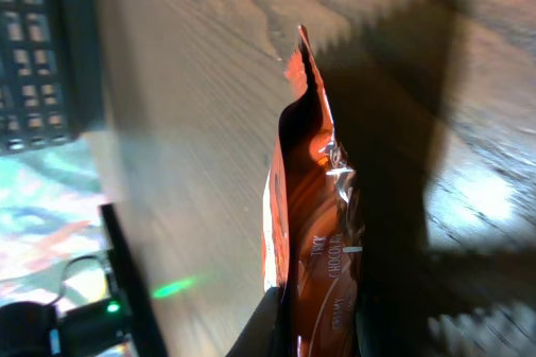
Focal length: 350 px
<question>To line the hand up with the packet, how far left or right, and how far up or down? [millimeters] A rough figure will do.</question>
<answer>0 millimetres to the right; 31 millimetres up</answer>
